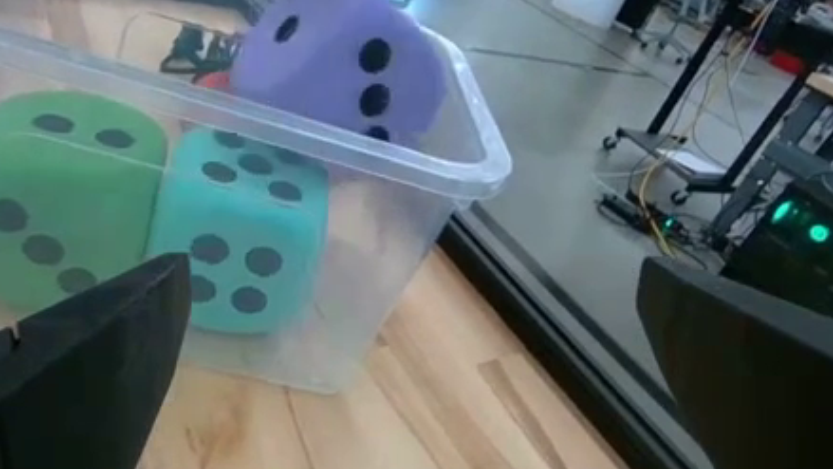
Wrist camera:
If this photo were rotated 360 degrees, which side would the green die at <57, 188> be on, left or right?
left
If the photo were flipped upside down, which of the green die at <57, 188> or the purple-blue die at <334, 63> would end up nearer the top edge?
the green die
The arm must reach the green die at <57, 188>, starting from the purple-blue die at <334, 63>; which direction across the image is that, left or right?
left
